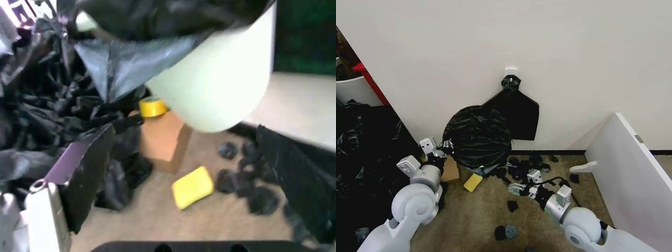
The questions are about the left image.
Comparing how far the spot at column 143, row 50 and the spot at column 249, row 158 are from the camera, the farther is the spot at column 249, row 158.
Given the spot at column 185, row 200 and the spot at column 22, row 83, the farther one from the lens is the spot at column 22, row 83.
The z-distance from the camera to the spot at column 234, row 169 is 52 centimeters.
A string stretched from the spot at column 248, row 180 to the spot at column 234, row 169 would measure 5 centimeters.
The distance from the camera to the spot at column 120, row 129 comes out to 71 centimeters.
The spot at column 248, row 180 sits 48 centimeters from the camera.
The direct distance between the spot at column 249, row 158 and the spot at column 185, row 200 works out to 22 centimeters.
